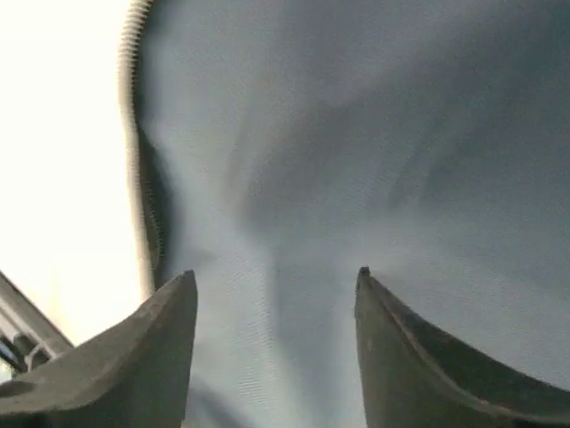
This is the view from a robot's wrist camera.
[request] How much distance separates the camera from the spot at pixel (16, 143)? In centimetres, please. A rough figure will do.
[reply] About 51 cm
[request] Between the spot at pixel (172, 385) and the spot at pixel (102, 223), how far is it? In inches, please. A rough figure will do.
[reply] About 14 in
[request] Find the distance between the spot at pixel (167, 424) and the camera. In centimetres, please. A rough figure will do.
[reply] About 11 cm
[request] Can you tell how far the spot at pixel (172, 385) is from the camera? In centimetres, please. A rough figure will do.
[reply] About 11 cm
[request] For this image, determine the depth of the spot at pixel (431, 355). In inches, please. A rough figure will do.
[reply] About 4 in
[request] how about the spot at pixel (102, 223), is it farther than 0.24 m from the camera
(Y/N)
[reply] Y
